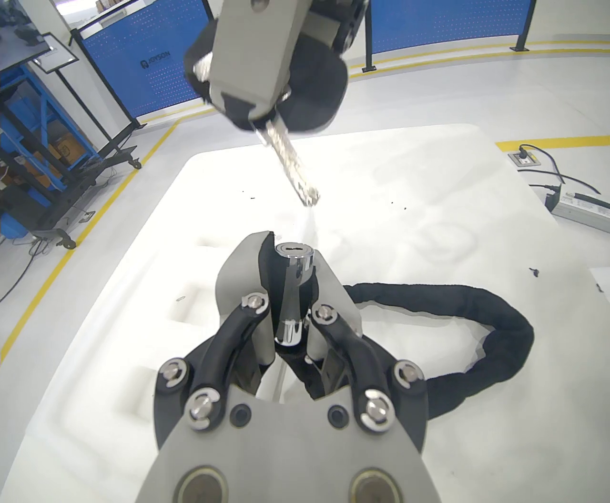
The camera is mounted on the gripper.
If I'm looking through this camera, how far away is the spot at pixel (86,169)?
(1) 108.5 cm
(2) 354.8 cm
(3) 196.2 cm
3
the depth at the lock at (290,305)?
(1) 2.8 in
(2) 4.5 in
2
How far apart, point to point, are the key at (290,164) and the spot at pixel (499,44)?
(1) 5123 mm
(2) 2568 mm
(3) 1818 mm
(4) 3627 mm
4
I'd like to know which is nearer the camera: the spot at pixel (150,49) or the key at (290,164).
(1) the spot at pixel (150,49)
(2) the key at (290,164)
2
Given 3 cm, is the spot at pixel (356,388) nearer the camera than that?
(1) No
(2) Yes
1
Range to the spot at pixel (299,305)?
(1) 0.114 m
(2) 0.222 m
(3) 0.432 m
1
